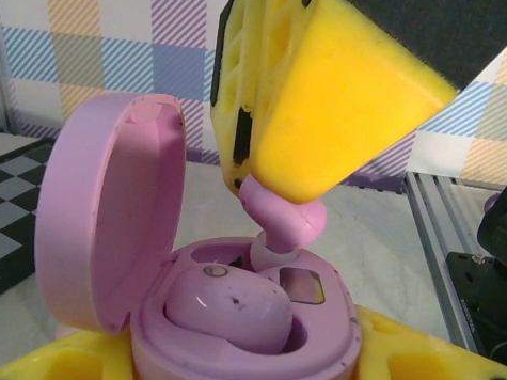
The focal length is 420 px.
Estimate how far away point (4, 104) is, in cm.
75.6
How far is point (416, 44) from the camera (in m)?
0.076
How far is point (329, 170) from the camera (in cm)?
8.4
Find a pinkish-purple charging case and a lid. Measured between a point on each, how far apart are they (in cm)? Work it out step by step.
Pinkish-purple charging case: at (108, 266), depth: about 7.1 cm
Lid: at (111, 196), depth: about 7.4 cm
Offset across the image: about 1.2 cm
Depth offset = 7.4 - 7.1 = 0.3 cm
Total distance = sqrt(offset across the image^2 + depth offset^2) = sqrt(1.2^2 + 0.3^2) = 1.2 cm
